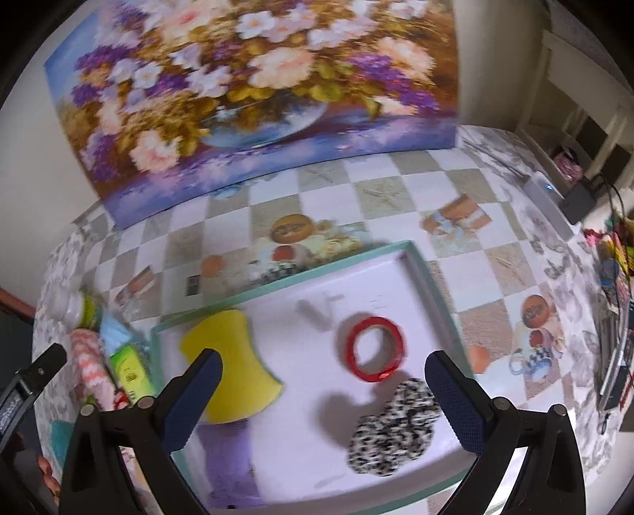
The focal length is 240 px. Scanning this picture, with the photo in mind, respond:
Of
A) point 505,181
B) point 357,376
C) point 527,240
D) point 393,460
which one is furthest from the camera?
point 505,181

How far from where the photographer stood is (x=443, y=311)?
0.647 feet

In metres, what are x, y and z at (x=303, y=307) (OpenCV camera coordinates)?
(-0.017, 0.027, 0.235)

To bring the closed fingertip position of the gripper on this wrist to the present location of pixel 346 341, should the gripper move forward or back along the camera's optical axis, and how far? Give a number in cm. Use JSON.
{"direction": "forward", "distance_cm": 8.1}

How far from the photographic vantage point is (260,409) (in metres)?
0.18

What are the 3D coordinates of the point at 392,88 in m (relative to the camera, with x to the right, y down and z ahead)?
(0.092, -0.244, 0.232)

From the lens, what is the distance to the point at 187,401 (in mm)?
70

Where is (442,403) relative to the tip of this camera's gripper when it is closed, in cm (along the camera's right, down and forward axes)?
(4.9, 1.5, -4.7)

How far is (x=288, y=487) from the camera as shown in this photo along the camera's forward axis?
16.7cm

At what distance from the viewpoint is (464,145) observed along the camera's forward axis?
30.4 centimetres

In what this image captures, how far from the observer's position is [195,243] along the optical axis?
0.29 meters

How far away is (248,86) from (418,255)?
27.4cm

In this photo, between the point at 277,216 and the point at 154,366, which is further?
the point at 277,216

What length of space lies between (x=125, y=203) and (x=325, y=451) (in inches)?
17.54

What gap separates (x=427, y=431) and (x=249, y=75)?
40.5 cm

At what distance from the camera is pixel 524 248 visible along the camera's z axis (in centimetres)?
23.0

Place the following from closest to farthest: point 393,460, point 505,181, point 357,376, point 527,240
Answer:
1. point 393,460
2. point 357,376
3. point 527,240
4. point 505,181

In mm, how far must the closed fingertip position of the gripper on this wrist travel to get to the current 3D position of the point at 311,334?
97

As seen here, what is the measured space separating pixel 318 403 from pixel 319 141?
12.06 inches

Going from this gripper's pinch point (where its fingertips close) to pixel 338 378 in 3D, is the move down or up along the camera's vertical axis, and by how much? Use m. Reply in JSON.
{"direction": "down", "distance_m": 0.053}

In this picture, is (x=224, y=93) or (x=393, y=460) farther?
(x=224, y=93)

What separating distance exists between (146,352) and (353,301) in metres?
0.25

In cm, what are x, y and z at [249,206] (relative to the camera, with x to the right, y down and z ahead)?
(-9.2, -9.4, 29.5)

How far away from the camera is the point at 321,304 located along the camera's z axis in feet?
0.77

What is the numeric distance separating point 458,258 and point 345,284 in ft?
0.43

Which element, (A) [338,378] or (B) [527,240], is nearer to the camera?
(A) [338,378]

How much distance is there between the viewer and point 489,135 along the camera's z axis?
314mm
